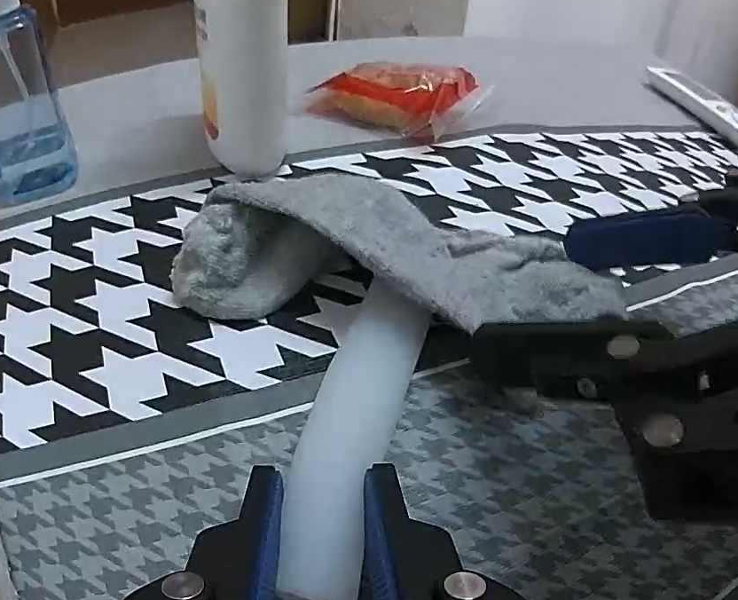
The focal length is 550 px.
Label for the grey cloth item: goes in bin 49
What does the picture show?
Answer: Robotic grippers are handling a pale rod and a grey cloth item over a patterned tabletop.
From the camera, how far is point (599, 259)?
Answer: about 17.7 cm
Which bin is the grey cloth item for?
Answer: It goes in bin 49.
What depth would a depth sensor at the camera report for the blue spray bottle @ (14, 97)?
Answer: about 18.6 cm
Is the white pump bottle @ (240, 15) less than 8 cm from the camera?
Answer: no
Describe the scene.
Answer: A gripper holds a smooth, whitish rod whose far end is under a grey fabric item, with another black jointed gripper at the right. They are over a table with a black-and-white houndstooth covering. Behind them are a white bottle, a clear bluish bottle and a red and clear food packet.
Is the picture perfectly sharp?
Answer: No, it looks a little soft and grainy.
